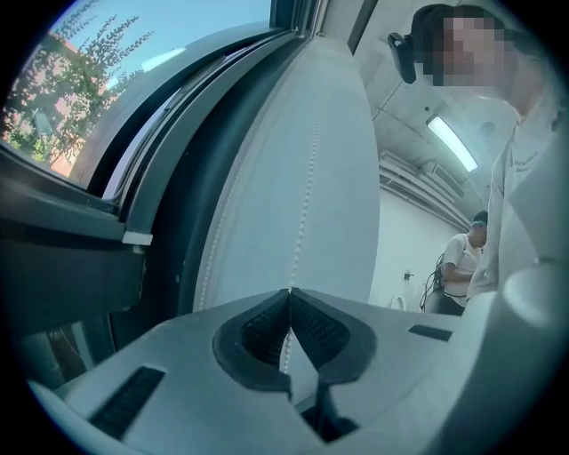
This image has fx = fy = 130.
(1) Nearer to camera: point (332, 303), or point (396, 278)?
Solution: point (332, 303)
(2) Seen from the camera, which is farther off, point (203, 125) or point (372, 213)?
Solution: point (372, 213)
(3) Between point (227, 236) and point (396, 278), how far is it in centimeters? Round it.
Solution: 249
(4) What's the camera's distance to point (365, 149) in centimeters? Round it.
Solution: 20
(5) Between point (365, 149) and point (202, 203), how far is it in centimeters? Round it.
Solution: 26
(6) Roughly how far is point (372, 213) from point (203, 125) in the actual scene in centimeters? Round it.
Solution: 26
